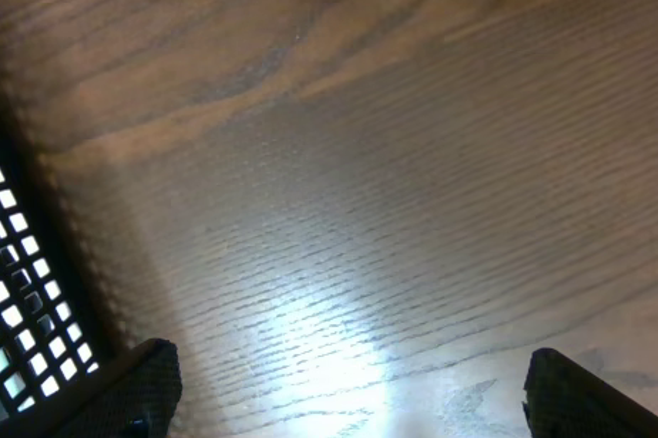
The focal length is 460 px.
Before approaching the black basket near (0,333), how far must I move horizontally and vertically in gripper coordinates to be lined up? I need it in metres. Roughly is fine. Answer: Left: 0.14 metres and down: 0.05 metres.
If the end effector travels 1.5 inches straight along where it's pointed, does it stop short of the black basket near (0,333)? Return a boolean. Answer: True
